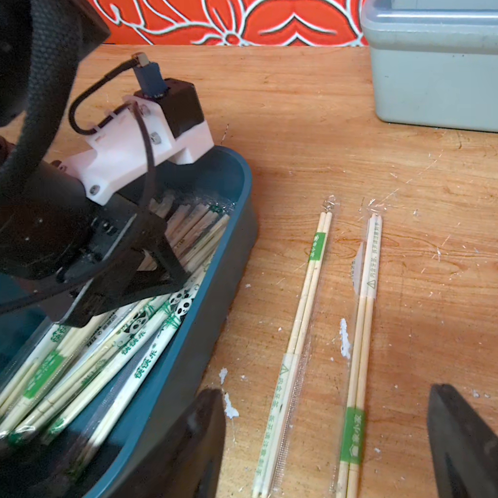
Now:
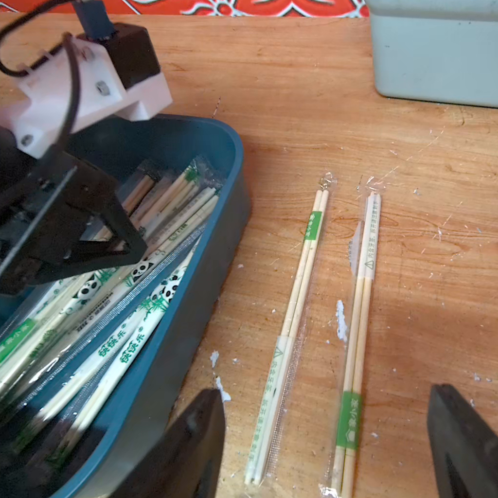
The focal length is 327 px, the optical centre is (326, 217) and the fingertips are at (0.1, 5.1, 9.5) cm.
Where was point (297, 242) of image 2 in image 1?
[302, 263]
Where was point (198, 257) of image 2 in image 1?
[210, 277]
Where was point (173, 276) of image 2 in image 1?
[185, 294]
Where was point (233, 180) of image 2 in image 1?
[242, 204]
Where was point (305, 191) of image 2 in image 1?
[309, 213]
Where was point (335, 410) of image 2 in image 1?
[339, 425]
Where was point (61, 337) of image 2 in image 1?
[80, 355]
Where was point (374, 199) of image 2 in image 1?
[376, 220]
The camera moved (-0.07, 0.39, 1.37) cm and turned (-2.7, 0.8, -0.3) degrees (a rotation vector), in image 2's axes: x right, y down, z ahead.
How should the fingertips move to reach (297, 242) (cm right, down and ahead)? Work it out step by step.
Match in image 1: (302, 263)
Lens distortion: small
Corrected for the turn = (302, 263) rotated by (2.7, -0.8, 0.3) degrees = (297, 247)
Shift in y = 247 − 242 = 5 px, too small to triangulate
Estimated depth ≈ 27.1 cm
Right of the camera ≈ -2.4 cm
Down from the camera ≈ 1.9 cm
From the fingertips = (right, down, depth) − fingertips = (-2.4, 1.9, 27.1) − (0.1, 5.1, 9.5) = (-2.5, -3.2, 17.6) cm
Between the fingers? no
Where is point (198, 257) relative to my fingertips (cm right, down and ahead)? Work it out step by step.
Match in image 1: (210, 277)
Lens distortion: small
Corrected for the turn = (210, 277) rotated by (2.7, -0.8, 0.3) degrees = (205, 261)
Shift in x = 205 − 198 = 7 px, too small to triangulate
Estimated depth ≈ 20.0 cm
Right of the camera ≈ -7.8 cm
Down from the camera ≈ 2.2 cm
From the fingertips = (right, down, depth) − fingertips = (-7.8, 2.2, 20.0) − (0.1, 5.1, 9.5) = (-7.9, -2.9, 10.5) cm
Between the fingers? no
